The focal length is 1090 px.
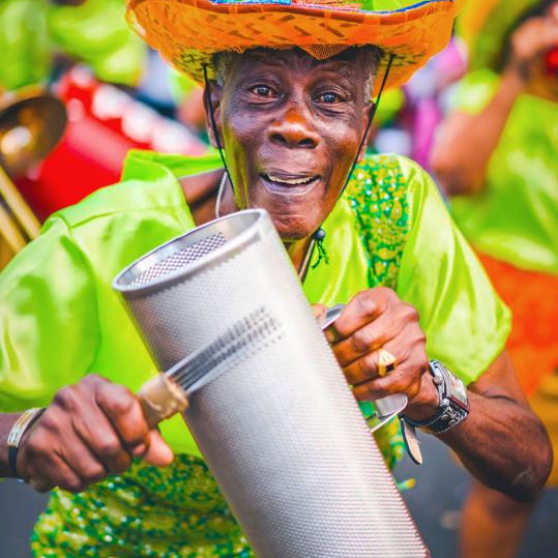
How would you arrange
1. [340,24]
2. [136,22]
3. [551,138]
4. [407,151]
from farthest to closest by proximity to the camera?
[407,151], [551,138], [136,22], [340,24]

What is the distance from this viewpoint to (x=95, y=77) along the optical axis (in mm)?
5887

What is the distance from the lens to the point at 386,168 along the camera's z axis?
2251 mm

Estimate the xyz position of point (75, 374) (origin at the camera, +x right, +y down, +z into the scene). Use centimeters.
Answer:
(-36, 17, 193)

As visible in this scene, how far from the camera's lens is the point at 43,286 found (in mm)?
1864

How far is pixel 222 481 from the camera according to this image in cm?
140

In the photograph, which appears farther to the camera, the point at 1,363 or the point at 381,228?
the point at 381,228

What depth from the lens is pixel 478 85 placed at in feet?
13.5

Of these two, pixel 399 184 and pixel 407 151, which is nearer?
pixel 399 184

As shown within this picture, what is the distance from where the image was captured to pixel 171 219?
2060 millimetres

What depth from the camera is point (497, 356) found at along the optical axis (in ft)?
7.04

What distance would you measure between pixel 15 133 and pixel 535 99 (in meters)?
1.96

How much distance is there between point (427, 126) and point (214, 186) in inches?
130

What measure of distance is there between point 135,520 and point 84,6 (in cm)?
452

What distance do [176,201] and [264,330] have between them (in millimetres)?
839

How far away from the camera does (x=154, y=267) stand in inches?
58.2

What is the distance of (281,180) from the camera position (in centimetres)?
181

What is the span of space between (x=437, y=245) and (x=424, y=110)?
3.56 meters

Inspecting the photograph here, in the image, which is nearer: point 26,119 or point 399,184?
point 399,184

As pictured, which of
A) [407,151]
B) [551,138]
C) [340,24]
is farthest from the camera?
[407,151]

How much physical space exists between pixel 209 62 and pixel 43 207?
181 centimetres

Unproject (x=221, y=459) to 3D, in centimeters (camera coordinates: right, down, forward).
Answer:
(-7, 23, 137)

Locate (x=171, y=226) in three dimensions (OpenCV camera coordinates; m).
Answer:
(-0.20, -0.10, 2.05)
